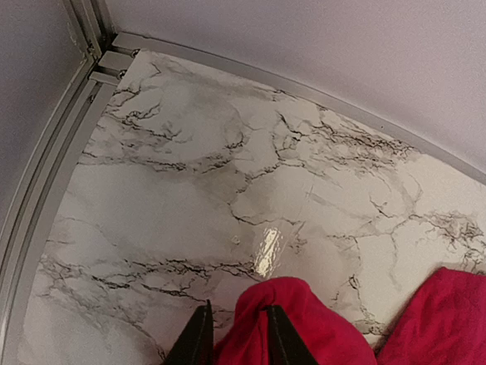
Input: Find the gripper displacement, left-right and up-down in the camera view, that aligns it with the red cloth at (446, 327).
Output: Adjust 20.0 centimeters right and 12.8 centimeters down.
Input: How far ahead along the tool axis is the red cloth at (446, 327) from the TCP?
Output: Around 4.7 centimeters forward.
